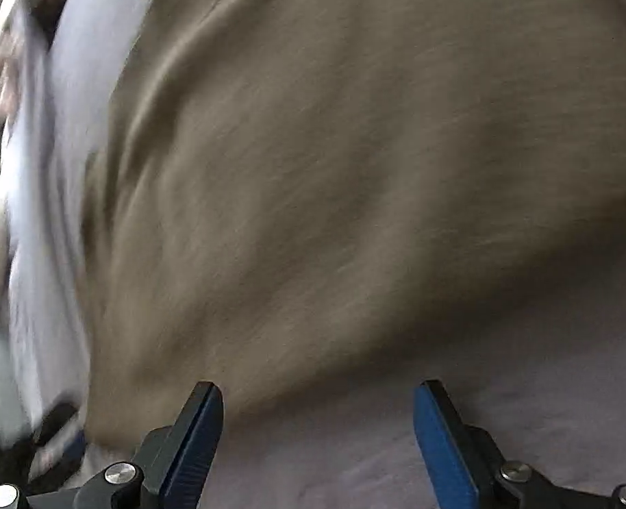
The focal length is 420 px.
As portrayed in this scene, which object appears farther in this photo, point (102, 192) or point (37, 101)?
point (37, 101)

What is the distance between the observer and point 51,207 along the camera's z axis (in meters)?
0.510

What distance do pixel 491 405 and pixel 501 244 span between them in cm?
4.3

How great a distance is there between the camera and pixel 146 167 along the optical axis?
26.1 cm

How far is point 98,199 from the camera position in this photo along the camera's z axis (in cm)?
35.2

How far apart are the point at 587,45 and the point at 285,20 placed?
127 mm

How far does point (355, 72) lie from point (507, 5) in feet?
0.196

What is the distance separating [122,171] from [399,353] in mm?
266

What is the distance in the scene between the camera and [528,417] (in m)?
0.094

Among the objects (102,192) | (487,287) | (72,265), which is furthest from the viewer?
(72,265)

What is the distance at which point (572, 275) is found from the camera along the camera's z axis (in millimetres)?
87

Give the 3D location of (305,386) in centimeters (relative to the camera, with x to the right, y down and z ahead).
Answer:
(-0.3, 5.0, 15.6)

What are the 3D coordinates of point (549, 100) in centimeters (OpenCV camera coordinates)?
(5.7, -3.9, 8.7)

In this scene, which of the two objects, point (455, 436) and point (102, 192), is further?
point (102, 192)

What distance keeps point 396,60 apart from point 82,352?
48.5 centimetres

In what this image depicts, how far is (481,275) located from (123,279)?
0.868 ft

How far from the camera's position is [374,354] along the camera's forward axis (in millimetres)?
128

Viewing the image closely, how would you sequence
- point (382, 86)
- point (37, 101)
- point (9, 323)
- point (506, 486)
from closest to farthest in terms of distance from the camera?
point (506, 486), point (382, 86), point (37, 101), point (9, 323)

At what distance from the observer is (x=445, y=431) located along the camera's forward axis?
0.089 m

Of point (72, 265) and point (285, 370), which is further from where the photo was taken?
point (72, 265)

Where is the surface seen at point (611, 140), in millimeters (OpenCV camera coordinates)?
(68, -27, 76)

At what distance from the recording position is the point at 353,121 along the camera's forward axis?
137mm

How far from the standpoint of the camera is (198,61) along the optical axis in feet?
0.678
